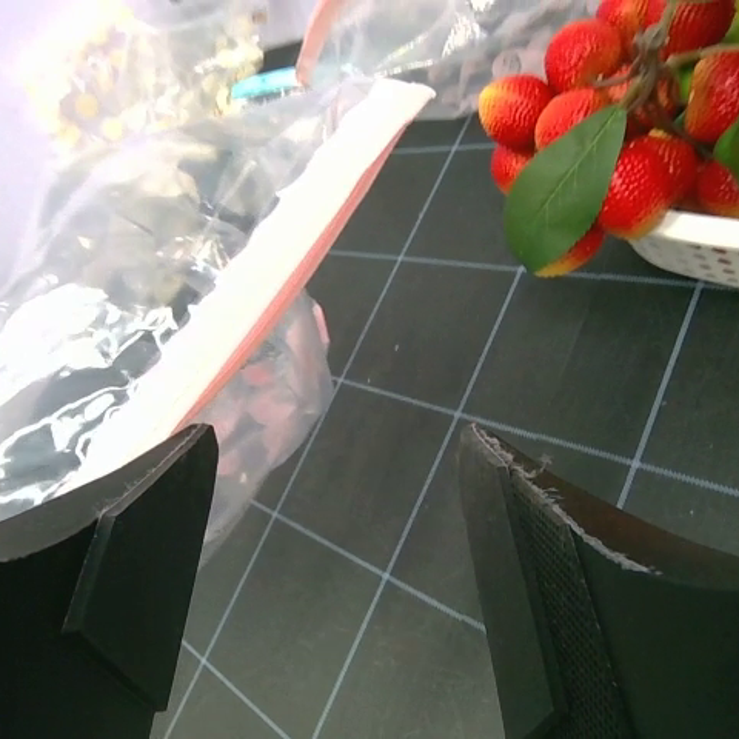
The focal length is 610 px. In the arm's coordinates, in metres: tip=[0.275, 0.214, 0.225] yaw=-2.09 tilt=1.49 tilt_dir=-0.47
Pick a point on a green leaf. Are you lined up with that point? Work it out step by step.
Green leaf: at (567, 185)
Going straight down, the gripper lands at: (580, 608)
Error right in the picture: about 0.062 m (measured in the arm's xy plane; from this camera angle, the point appears left of the landing spot)
Error up in the picture: about 0.138 m
Picture right, in the arm's axes = (cos(yaw), sin(yaw)) = (cos(-2.09), sin(-2.09)) = (-0.496, -0.868)
Picture up, in the arm's axes = (-sin(yaw), cos(yaw)) = (0.868, -0.496)
Move = error right * picture right + error up * picture up = 0.062 * (-0.496, -0.868) + 0.138 * (0.868, -0.496) = (0.089, -0.122) m
New position = tip + move = (0.275, 0.214) + (0.089, -0.122) = (0.364, 0.092) m
Length of the move = sqrt(0.089^2 + (-0.122)^2) = 0.151 m
Lined up (within 0.02 m)? 0.151 >= 0.02, so no
